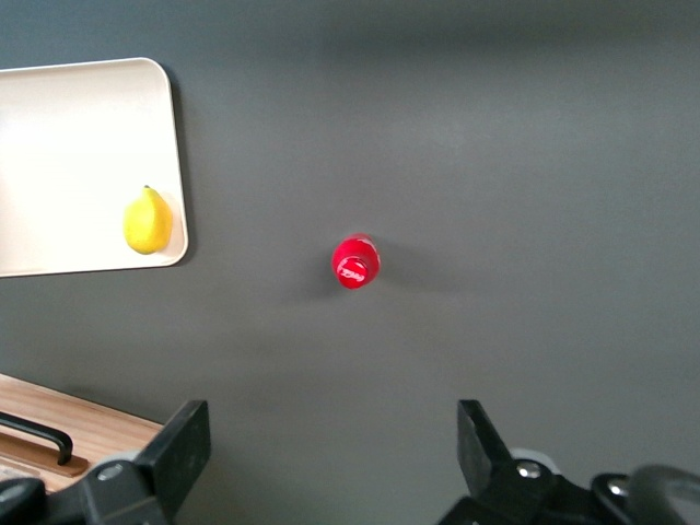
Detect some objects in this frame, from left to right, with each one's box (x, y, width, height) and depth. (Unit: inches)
white tray: [0, 58, 188, 219], 21.5 in
yellow pear: [122, 185, 51, 70], 20.2 in
red bottle: [331, 233, 50, 56], 15.9 in

